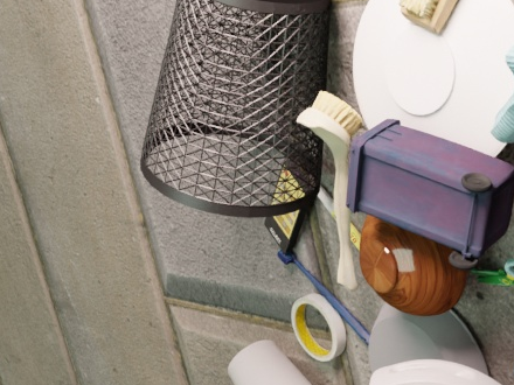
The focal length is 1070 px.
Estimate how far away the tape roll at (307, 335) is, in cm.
146.1
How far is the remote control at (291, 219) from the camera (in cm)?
140.8
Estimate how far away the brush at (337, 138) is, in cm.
124.5
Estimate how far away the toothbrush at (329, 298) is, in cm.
142.6
